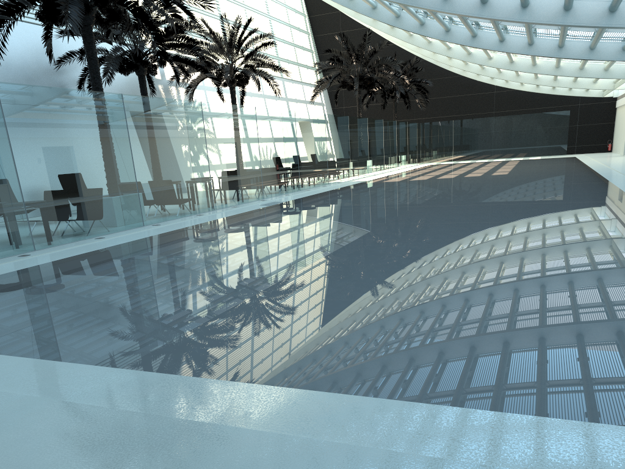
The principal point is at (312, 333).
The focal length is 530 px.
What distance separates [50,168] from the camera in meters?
9.26

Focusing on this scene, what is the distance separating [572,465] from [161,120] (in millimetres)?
11850

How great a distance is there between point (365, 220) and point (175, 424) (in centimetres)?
832

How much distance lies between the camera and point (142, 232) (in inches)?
421

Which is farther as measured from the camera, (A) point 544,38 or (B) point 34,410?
(A) point 544,38

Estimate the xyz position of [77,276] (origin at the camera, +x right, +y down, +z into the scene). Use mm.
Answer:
(-3054, -737, 6926)

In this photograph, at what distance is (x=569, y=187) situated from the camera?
46.3ft

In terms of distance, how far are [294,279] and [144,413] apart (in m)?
3.30

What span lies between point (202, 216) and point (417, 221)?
5571 mm

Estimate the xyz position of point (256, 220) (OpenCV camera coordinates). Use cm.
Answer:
(-121, -245, 1157)

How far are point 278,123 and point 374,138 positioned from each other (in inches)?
434

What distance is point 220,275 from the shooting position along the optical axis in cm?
641

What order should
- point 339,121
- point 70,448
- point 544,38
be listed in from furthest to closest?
point 339,121 > point 544,38 > point 70,448

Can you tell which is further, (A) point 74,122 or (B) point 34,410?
(A) point 74,122

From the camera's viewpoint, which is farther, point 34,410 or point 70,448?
point 34,410

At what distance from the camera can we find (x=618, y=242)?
673cm

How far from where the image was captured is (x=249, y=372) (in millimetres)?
3486

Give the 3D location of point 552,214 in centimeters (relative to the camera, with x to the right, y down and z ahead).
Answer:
(426, -211, 944)

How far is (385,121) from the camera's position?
28344 mm

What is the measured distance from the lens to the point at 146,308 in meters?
5.19

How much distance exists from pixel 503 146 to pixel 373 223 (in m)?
29.3

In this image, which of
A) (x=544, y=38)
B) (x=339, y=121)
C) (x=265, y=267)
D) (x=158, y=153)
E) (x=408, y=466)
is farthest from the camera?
(x=339, y=121)

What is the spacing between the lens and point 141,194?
11428 mm
